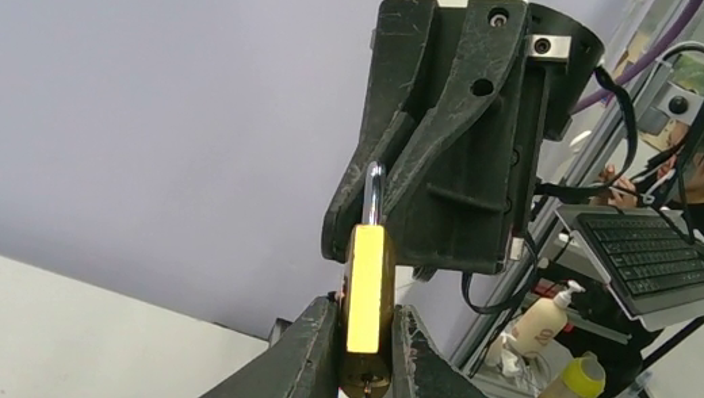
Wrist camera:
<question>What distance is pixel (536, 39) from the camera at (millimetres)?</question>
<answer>The camera is 223 mm from pixel (536, 39).</answer>
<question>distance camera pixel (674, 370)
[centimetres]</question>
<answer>Looks like 264.5 cm.</answer>
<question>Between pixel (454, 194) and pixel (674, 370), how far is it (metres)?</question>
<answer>Close to 2.988 m.</answer>
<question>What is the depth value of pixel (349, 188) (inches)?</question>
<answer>About 6.5 in.</answer>
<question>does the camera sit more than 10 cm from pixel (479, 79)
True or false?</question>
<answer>true</answer>
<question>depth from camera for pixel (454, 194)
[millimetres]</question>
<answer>The camera is 200 mm from pixel (454, 194).</answer>
